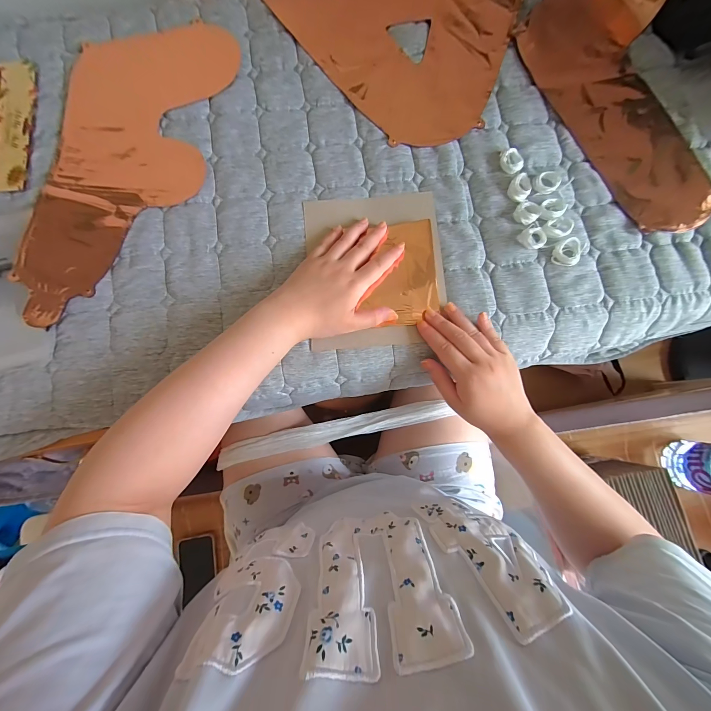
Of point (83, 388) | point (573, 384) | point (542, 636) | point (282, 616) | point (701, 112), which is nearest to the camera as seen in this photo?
point (542, 636)

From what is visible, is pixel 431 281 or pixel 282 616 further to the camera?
pixel 431 281

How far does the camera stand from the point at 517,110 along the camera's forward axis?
40.7 centimetres

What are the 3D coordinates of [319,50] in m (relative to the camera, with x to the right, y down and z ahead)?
(-0.050, -0.424, 0.427)

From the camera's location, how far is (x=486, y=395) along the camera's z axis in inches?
12.89

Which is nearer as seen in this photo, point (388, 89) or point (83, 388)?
point (83, 388)

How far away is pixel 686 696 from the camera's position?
16.2 cm

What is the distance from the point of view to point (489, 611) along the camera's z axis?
0.20 metres

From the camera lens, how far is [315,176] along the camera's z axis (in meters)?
0.40

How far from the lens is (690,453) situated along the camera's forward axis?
2.031 ft

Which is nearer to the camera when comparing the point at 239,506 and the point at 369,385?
the point at 369,385

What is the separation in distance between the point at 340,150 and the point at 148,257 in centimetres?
28.1

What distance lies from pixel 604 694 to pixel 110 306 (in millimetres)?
532

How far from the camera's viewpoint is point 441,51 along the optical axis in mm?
424

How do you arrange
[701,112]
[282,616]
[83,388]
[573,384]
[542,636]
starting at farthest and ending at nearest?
[573,384] → [701,112] → [83,388] → [282,616] → [542,636]

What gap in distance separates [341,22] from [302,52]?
71 mm

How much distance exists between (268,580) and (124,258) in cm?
39.2

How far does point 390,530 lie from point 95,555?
0.23m

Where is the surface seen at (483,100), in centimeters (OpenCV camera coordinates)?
(17.1, -34.1, 41.0)

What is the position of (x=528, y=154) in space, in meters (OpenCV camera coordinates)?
(0.224, -0.259, 0.395)

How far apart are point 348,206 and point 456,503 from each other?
0.36m

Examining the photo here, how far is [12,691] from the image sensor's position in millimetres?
161

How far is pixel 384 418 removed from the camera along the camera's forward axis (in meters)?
0.57
